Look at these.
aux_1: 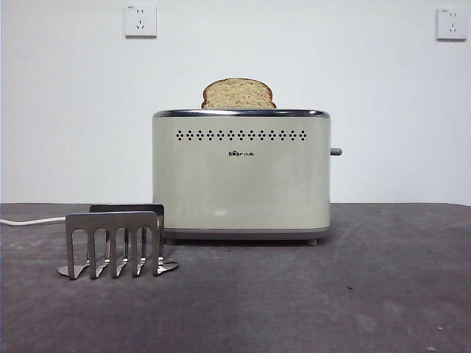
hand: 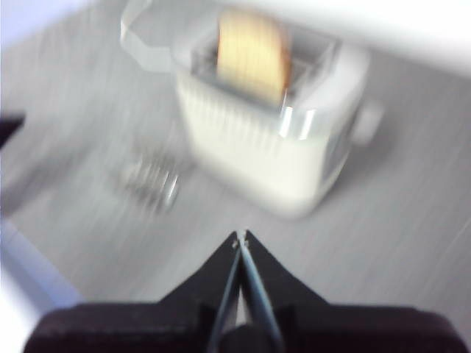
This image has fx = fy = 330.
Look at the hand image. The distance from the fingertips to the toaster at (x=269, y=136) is 29.6 centimetres.
